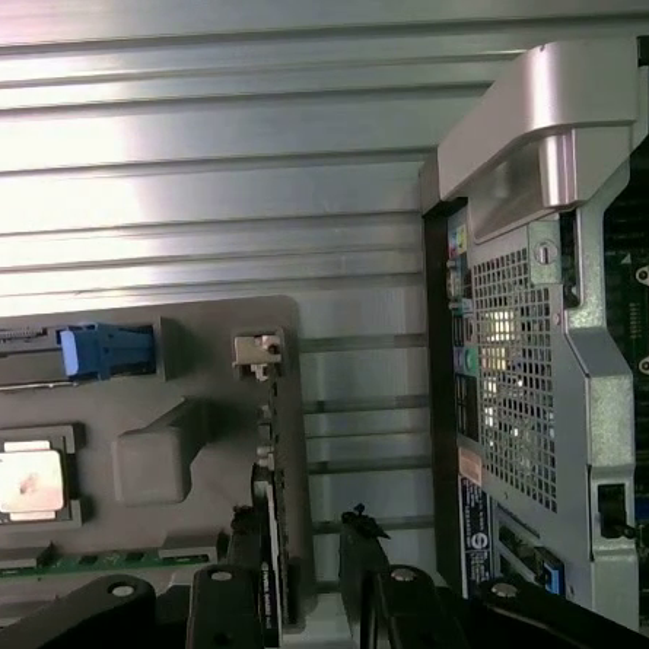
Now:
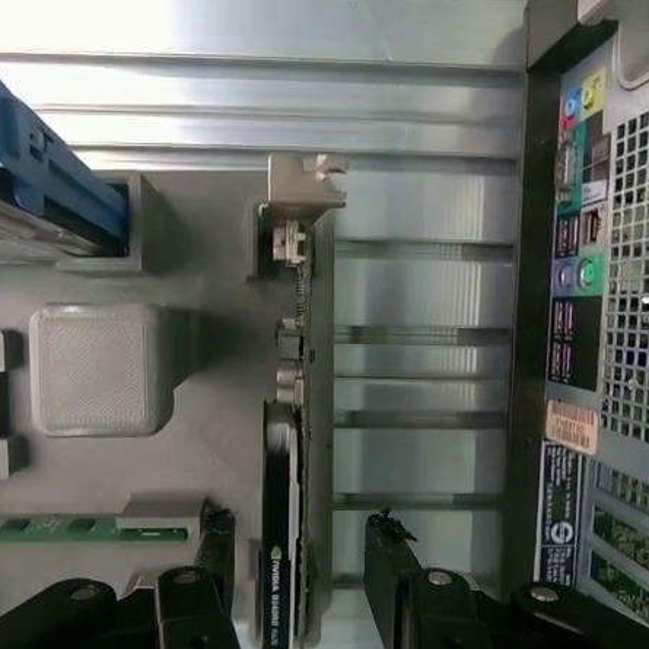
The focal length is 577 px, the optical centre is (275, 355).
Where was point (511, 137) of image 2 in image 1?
[418, 258]
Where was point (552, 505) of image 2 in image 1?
[469, 521]
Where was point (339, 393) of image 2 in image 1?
[310, 449]
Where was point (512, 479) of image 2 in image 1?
[440, 504]
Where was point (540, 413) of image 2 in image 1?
[454, 455]
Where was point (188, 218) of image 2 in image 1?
[194, 334]
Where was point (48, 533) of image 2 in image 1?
[112, 564]
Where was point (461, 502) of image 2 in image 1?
[406, 522]
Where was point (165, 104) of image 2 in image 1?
[173, 255]
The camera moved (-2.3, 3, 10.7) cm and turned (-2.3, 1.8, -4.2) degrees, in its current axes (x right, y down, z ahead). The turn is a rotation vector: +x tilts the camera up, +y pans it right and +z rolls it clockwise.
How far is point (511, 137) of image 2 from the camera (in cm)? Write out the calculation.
Match in image 1: (418, 258)
Lens distortion: small
Corrected for the turn = (418, 258) rotated by (2.3, -1.8, 4.2) degrees = (407, 245)
Disparity in y = 245 - 137 = 108 px
Pixels from centre = 245 - 355 = -110 px
Depth = (focal length * move down - pixels from centre * move ahead) / disparity = (577 * 3 - (-110) * 10.7) / 108 = (1731 - (-1177)) / 108 = 2908 / 108 = 26.9 cm
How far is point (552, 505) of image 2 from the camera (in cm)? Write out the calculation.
Match in image 1: (469, 521)
Lens distortion: small
Corrected for the turn = (469, 521) rotated by (2.3, -1.8, 4.2) degrees = (436, 508)
Disparity in x = 436 - 552 = -116 px
Pixels from centre = 436 - 275 = 161 px
Depth = (focal length * move right - pixels from centre * move ahead) / disparity = (577 * (-2.3) - 161 * 10.7) / (-116) = (-1327.1 - 1722.7) / (-116) = -3049.8 / (-116) = 26.3 cm
